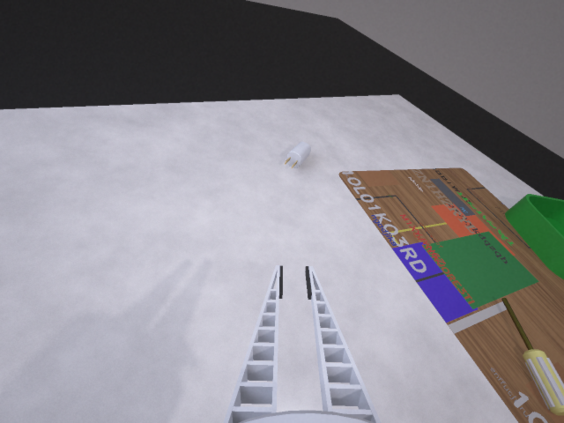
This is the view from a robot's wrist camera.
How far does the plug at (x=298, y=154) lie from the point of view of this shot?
18.6 inches.
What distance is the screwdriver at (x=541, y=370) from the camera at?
13.1 inches.
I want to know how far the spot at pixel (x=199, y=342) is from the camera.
10.4 inches.
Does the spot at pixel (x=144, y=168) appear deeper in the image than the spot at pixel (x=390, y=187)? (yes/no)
No.
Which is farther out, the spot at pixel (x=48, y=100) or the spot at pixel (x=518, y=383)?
The spot at pixel (x=48, y=100).
